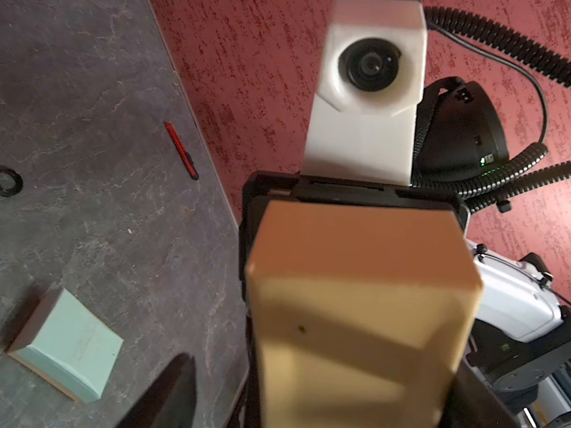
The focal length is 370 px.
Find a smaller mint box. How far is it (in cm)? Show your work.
Location: (64, 343)
Endpoints: (30, 317), (110, 372)
Apparent span = √((110 − 30)² + (372 − 317)²) = 97 px
True span ≈ 8.0 cm
Depth = focal length × true span / apparent span = 370 × 8.0 / 97 = 30.5 cm
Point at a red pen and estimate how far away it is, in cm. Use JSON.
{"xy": [184, 156], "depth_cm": 62.4}
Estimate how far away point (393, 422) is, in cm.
8.4
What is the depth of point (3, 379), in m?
0.27
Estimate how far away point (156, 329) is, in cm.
43.8
